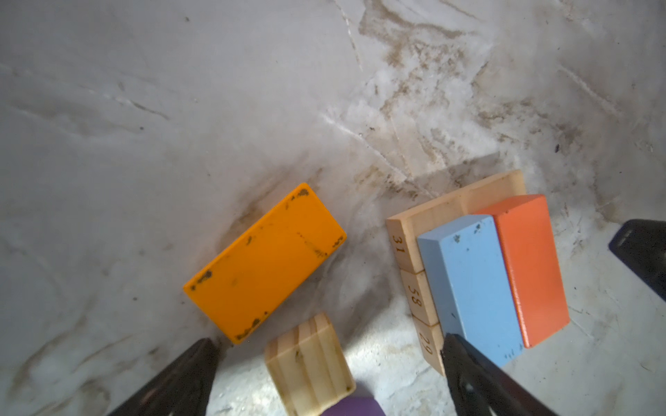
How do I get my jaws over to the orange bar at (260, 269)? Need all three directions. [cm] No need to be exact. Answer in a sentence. Move the gripper 3 centimeters left, 3 centimeters up and 1 centimeter forward.
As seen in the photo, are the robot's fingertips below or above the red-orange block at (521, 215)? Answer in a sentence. In the photo, the robot's fingertips are below the red-orange block at (521, 215).
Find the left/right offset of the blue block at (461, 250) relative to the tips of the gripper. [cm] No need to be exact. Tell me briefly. 5 centimeters right, roughly.
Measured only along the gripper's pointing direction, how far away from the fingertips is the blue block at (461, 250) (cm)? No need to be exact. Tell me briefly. Estimated 2 centimeters.
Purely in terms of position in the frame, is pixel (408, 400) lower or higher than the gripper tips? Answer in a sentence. In the frame, pixel (408, 400) appears lower than the gripper tips.
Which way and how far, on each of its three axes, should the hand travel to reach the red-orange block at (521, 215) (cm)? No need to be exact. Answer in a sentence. The red-orange block at (521, 215) is 9 centimeters right, 4 centimeters up and 3 centimeters forward.
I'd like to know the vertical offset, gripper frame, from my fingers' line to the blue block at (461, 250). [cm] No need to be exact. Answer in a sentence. Offset is 3 centimeters up.
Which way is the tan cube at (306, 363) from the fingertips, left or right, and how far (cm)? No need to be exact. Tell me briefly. Roughly 1 centimeter left.
